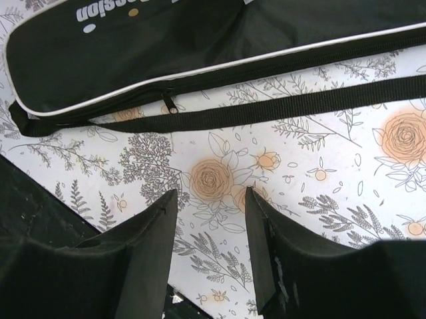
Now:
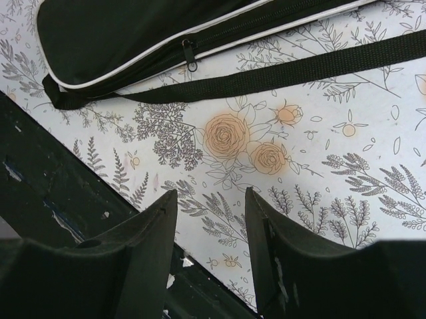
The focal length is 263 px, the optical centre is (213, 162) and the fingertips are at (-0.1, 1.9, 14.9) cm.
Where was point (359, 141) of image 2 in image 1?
[329, 184]
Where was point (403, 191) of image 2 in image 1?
[366, 227]
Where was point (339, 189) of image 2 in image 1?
[314, 227]
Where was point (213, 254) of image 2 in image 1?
[202, 290]
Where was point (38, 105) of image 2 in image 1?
[15, 147]
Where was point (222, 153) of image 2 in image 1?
[208, 196]
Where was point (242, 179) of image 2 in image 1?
[227, 220]
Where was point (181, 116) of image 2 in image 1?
[167, 161]
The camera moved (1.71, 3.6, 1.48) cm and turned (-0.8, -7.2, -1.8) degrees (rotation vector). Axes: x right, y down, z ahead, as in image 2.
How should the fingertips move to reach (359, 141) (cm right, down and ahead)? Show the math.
In image 1: (329, 184)
Lens distortion: small
Without the rotation = (329, 184) rotated by (0.8, 7.2, 1.8) degrees = (370, 186)
Disparity in y = 186 - 141 = 45 px
Pixels from centre = 186 - 162 = 24 px
Depth = (focal length * move down - pixels from centre * move ahead) / disparity = (263 * 3.6 - 24 * 1.48) / 45 = (946.8 - 35.52) / 45 = 911.28 / 45 = 20.3 cm
Right of the camera: about 11.4 cm
Down from the camera: about -1.7 cm
Offset = (right, down, depth) - fingertips = (11.4, -1.7, 20.3) - (-0.1, 1.9, 14.9) = (11.5, -3.6, 5.4) cm
Between the fingers? no
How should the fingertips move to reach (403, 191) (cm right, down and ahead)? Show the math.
In image 1: (366, 227)
Lens distortion: small
Without the rotation = (366, 227) rotated by (0.8, 7.2, 1.8) degrees = (411, 234)
Disparity in y = 234 - 191 = 43 px
Pixels from centre = 234 - 162 = 72 px
Depth = (focal length * move down - pixels from centre * move ahead) / disparity = (263 * 3.6 - 72 * 1.48) / 43 = (946.8 - 106.56) / 43 = 840.24 / 43 = 19.5 cm
Right of the camera: about 14.3 cm
Down from the camera: about 2.2 cm
Offset = (right, down, depth) - fingertips = (14.3, 2.2, 19.5) - (-0.1, 1.9, 14.9) = (14.4, 0.3, 4.6) cm
Between the fingers? no
